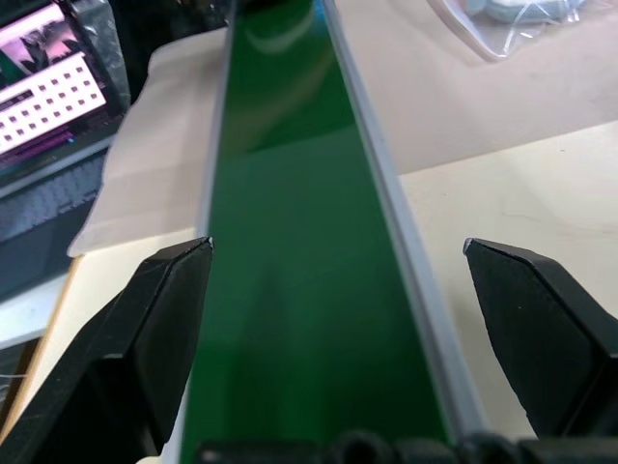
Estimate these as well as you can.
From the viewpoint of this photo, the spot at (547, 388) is 7.0 centimeters away.
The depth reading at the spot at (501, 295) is 8.7 centimeters.
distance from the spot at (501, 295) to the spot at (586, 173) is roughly 17.9 centimeters
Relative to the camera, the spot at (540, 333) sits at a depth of 7.3 centimeters.
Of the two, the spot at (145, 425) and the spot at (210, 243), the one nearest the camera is the spot at (145, 425).
